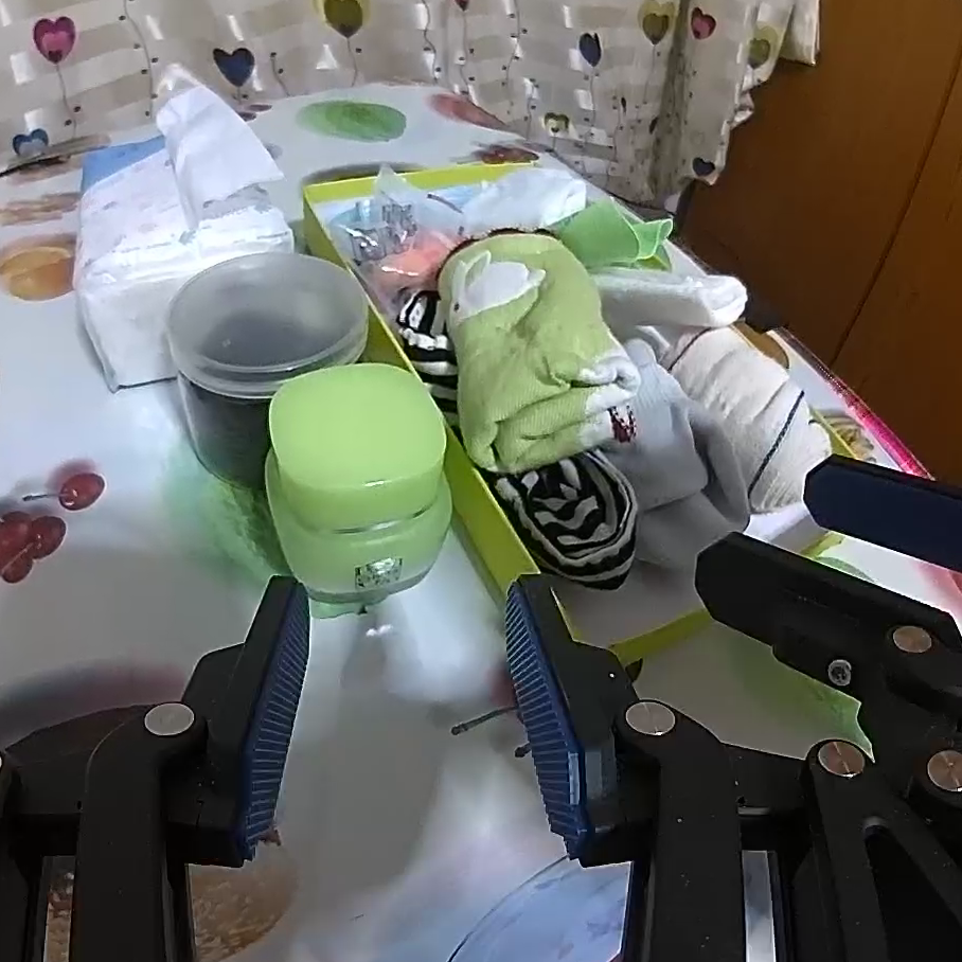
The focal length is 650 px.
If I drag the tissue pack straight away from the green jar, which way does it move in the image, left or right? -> left
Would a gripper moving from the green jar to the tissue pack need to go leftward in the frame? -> yes
